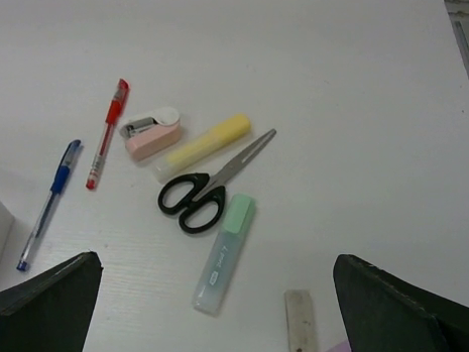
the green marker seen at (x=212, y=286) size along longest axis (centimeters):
11.6
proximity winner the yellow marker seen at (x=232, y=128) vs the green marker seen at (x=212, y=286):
green marker
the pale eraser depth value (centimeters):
32.9
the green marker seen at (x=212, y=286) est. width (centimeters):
2.5
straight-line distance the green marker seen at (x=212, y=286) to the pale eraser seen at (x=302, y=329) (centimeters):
8.3
